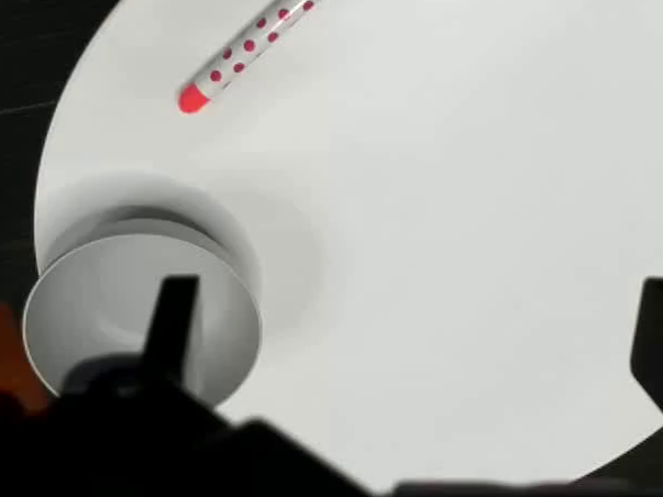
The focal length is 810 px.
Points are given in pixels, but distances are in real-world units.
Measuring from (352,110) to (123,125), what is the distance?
16.2 centimetres

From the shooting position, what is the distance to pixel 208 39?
1.734ft

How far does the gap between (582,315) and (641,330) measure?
0.57m

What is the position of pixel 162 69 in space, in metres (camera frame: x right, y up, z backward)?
(-0.115, 0.121, -0.533)

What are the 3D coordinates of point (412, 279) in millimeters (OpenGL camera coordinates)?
(65, -25, -669)

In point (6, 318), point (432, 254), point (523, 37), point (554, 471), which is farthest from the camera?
point (6, 318)

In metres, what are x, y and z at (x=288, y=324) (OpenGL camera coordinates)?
(-0.037, -0.064, -0.676)

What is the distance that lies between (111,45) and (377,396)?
38.6 centimetres

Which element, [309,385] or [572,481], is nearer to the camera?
[309,385]

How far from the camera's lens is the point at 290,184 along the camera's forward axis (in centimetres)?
60.4

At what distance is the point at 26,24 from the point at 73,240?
76.3cm

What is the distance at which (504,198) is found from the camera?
0.64 m

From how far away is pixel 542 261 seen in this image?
0.68 m

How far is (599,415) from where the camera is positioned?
2.531 ft

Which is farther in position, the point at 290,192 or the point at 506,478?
the point at 506,478

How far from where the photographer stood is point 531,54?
57.7cm

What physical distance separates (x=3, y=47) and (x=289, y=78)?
834mm

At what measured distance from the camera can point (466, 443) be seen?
2.534 feet

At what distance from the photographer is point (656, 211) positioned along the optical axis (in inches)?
26.16

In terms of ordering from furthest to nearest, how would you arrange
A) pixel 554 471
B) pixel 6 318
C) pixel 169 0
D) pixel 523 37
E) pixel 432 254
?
pixel 6 318, pixel 554 471, pixel 432 254, pixel 523 37, pixel 169 0

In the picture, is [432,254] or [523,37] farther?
[432,254]

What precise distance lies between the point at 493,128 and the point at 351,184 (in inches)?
4.40

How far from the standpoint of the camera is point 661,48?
590 mm
